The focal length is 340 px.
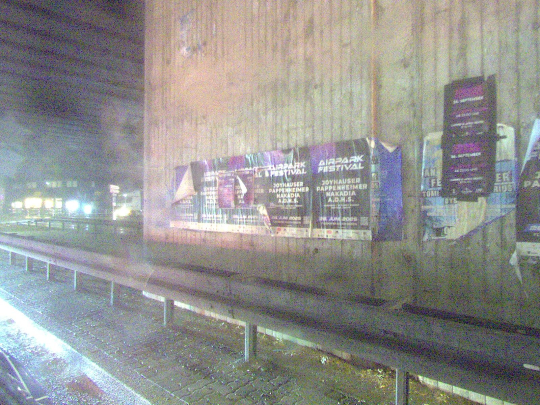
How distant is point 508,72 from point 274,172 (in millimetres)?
2054

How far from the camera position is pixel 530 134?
2054 millimetres

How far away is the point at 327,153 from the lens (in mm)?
3010

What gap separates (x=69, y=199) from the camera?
58312 mm

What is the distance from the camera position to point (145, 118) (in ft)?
16.8

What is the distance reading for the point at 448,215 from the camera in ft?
7.73

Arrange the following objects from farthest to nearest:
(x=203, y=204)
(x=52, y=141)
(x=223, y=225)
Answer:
(x=52, y=141) → (x=203, y=204) → (x=223, y=225)

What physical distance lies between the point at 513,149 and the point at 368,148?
3.25 ft

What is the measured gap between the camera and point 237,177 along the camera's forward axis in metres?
3.84

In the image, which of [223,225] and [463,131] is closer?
[463,131]

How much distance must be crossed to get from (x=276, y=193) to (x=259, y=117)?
84 centimetres

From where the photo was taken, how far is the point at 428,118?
2.45 meters

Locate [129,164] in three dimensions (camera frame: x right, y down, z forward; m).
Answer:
(-2.04, -0.53, 4.97)

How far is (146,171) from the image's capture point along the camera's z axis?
5064mm

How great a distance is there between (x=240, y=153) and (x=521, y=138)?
2.56 meters

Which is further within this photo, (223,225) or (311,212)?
(223,225)

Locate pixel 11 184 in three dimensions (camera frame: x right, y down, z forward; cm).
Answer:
(-4634, -321, 6199)

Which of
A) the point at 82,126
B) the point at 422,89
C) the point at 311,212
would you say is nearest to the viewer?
the point at 422,89

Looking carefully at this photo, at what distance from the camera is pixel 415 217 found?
255 centimetres

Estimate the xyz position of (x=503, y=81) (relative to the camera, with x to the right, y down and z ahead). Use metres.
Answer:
(1.53, -0.77, 2.15)

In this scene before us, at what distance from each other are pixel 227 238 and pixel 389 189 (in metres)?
1.94

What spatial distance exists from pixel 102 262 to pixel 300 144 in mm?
7158

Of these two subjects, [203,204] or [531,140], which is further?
[203,204]
